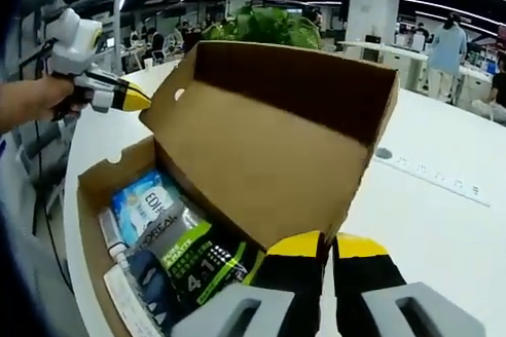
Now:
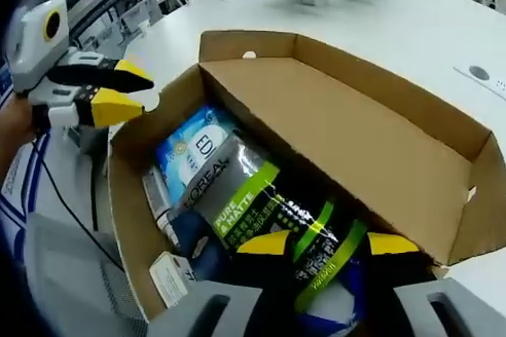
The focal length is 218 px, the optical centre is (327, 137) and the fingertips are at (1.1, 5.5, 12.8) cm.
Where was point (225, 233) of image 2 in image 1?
[169, 266]
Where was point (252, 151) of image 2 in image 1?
[193, 212]
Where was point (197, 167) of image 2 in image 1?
[147, 216]
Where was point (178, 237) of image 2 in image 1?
[130, 265]
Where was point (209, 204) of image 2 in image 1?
[159, 246]
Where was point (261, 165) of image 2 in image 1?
[200, 222]
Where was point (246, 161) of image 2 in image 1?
[188, 218]
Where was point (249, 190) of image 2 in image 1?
[189, 237]
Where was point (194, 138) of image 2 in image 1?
[144, 194]
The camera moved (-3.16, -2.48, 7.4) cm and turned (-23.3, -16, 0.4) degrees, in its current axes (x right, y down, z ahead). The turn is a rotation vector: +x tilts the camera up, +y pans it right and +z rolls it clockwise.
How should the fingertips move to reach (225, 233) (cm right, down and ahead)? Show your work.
In image 1: (169, 266)
Lens distortion: too large to triangulate
Depth: about 13.4 cm
Right of the camera: about -7.3 cm
Down from the camera: about 6.9 cm
Offset = (right, down, depth) - fingertips = (-7.3, 6.9, 13.4) - (1.1, 5.5, 12.8) = (-8.4, 1.4, 0.6) cm
Between the fingers? no
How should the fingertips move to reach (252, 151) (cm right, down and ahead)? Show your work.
In image 1: (193, 212)
Lens distortion: too large to triangulate
Depth: about 17.0 cm
Right of the camera: about -6.1 cm
Down from the camera: about 1.1 cm
Offset = (right, down, depth) - fingertips = (-6.1, 1.1, 17.0) - (1.1, 5.5, 12.8) = (-7.2, -4.4, 4.2) cm
Between the fingers? no
